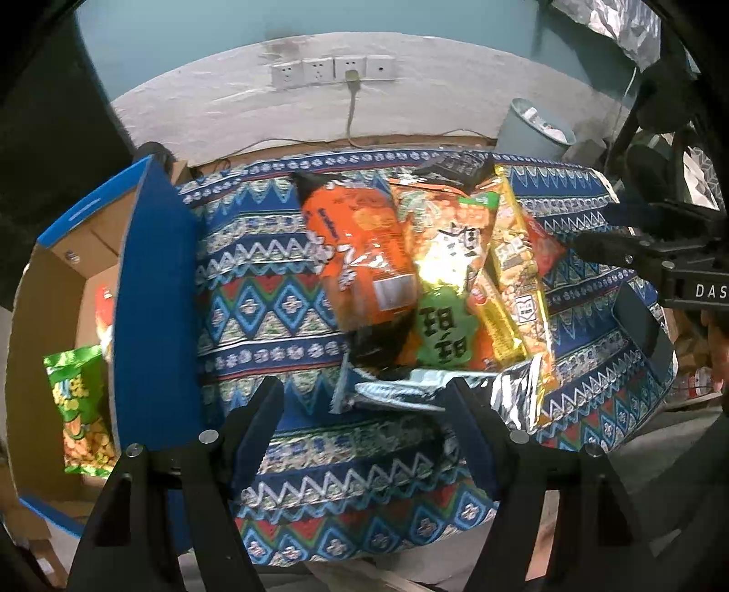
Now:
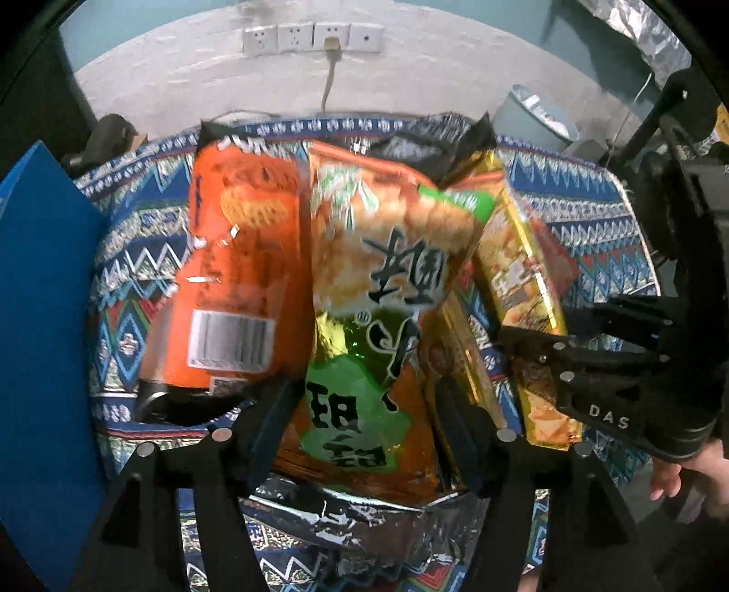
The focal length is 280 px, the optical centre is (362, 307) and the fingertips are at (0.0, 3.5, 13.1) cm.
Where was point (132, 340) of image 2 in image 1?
[252, 303]
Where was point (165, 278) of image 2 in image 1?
[274, 262]
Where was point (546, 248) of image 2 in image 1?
[534, 233]
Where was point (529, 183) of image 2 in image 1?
[524, 188]
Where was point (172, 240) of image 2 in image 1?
[277, 237]
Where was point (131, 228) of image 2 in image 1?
[240, 229]
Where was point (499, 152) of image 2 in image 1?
[498, 168]
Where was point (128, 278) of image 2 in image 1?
[244, 262]
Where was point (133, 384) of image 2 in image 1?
[256, 333]
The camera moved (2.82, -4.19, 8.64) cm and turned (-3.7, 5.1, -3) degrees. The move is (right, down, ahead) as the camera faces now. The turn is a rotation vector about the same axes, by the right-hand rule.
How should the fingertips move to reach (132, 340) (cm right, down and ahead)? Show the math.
Same point in image 1: (252, 303)
Lens distortion: too large to triangulate
Depth ~ 12.5 cm
Right of the camera ~ -13.9 cm
Down from the camera ~ 2.0 cm
From the fingertips = (right, down, depth) - fingertips = (-13.9, 2.0, 12.5) - (0.0, 3.5, 13.1) = (-13.9, -1.5, -0.6) cm
Between the fingers? no
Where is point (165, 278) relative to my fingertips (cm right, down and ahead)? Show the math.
Same point in image 1: (274, 262)
Lens distortion: too large to triangulate
Depth ~ 14.3 cm
Right of the camera ~ -12.4 cm
Down from the camera ~ -1.8 cm
From the fingertips = (right, down, depth) - fingertips = (-12.4, -1.8, 14.3) - (0.0, 3.5, 13.1) = (-12.4, -5.3, 1.2) cm
Between the fingers? no
